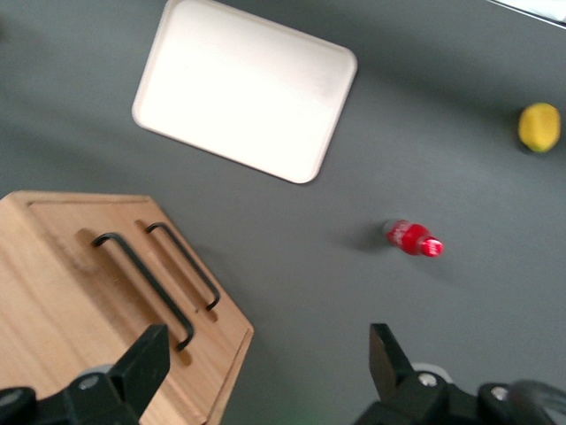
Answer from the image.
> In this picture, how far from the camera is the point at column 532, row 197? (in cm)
That's 65.5 centimetres.
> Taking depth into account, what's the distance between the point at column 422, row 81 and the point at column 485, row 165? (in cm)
Best guess: 20.3 centimetres.
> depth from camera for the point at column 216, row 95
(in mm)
Around 667 millimetres.
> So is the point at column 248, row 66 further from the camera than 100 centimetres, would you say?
no
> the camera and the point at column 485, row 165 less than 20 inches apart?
no
